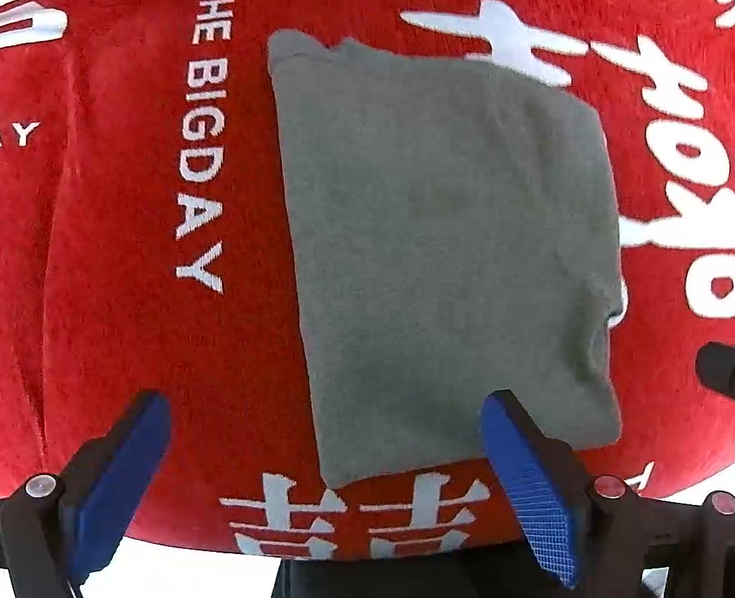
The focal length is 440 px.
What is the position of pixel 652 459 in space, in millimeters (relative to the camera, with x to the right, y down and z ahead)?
(273, 155, 339)

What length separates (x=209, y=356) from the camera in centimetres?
29.8

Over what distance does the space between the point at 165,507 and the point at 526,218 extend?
34.6cm

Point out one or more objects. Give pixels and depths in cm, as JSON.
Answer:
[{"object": "red cover", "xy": [119, 229], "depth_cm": 30.5}]

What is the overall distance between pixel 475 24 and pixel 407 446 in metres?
0.365

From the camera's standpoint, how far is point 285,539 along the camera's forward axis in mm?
320

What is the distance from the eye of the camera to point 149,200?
307 millimetres

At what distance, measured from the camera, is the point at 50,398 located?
299 millimetres

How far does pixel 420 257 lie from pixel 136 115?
0.867 feet

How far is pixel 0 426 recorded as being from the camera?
28.8 cm

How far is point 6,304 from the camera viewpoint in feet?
0.969

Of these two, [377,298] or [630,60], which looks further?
[630,60]

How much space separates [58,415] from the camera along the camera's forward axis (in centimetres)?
29.9

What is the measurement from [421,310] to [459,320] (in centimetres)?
2.4

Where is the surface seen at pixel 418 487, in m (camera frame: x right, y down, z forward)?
(0.041, 0.143, 0.314)

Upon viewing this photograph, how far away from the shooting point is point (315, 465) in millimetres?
301

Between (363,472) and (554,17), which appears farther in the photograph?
(554,17)
